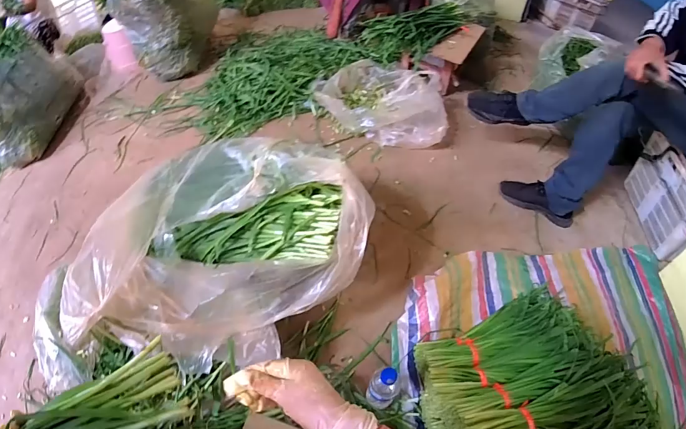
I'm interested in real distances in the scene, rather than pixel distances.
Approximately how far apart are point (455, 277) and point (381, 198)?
0.375 m

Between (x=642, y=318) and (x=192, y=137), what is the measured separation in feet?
5.737

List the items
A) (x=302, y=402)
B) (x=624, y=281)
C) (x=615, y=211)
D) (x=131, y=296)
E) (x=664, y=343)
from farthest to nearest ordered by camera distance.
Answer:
(x=615, y=211), (x=624, y=281), (x=664, y=343), (x=131, y=296), (x=302, y=402)

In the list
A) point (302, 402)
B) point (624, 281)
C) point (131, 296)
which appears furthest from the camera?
point (624, 281)

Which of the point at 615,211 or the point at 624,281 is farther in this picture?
the point at 615,211

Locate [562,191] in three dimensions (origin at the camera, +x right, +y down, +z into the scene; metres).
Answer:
(0.707, -0.099, 1.098)

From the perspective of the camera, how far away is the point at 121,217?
0.724 meters

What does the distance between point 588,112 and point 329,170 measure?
0.787 meters

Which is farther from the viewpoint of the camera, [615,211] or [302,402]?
[615,211]

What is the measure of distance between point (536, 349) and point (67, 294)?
987mm

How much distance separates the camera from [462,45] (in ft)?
4.447

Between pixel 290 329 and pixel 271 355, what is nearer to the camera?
pixel 271 355

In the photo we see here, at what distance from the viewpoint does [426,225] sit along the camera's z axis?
3.788 ft

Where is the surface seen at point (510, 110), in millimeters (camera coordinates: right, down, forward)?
(542, -359, 1143)

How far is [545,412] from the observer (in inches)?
21.64

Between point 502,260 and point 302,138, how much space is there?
2.730 ft

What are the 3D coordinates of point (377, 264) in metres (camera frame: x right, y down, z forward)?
(0.097, 0.138, 1.062)

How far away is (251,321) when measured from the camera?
723 mm

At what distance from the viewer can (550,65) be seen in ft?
4.341

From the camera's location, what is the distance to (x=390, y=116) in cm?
130.6

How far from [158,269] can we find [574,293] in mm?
1154

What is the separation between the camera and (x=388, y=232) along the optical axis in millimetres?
1130

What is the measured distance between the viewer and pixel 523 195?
118.1 cm
